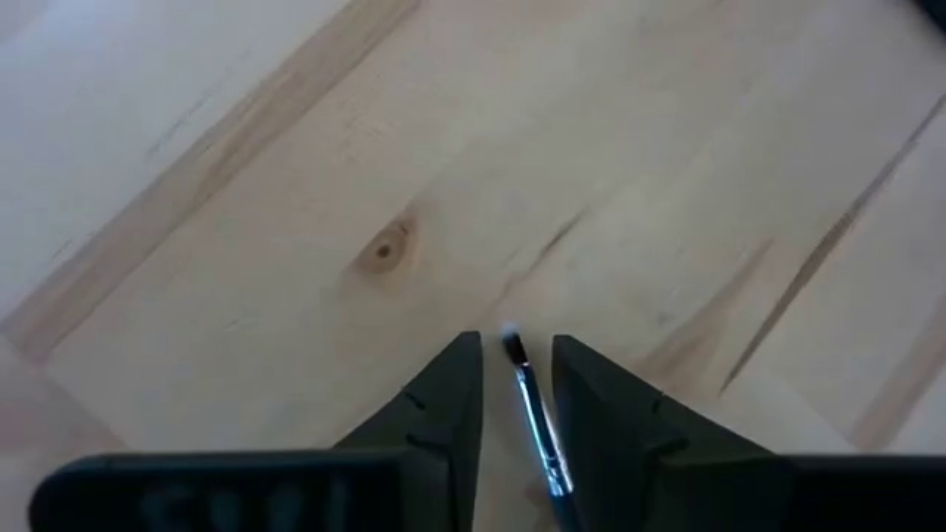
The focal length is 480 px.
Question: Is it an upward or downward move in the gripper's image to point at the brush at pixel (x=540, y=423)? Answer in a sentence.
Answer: To aim directly at the brush at pixel (x=540, y=423), the end effector must shift, in its own camera frame, down.

